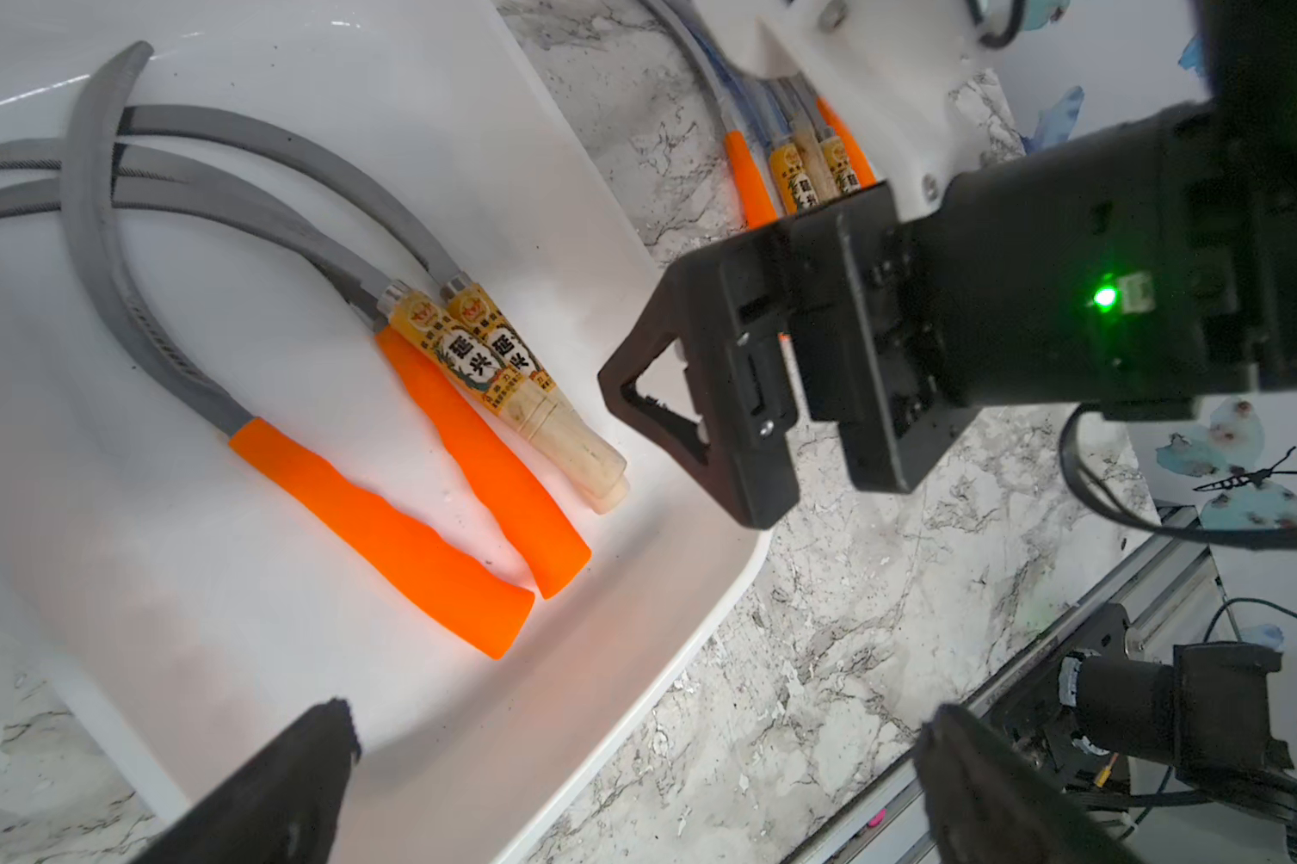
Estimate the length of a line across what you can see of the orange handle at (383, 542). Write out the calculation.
True size ≈ 14.5 cm
Opposite edges: (230, 443), (519, 630)
Size in pixels = √((519 - 230)² + (630 - 443)²) = 344 px
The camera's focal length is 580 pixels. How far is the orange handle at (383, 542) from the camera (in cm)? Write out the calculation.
Depth = focal length × true size / size in pixels = 580 × 14.5 / 344 = 24.4 cm
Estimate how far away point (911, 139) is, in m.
0.140
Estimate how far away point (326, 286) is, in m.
0.277
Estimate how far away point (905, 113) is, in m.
0.144
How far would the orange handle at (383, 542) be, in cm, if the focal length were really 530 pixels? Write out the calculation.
Depth = focal length × true size / size in pixels = 530 × 14.5 / 344 = 22.3 cm
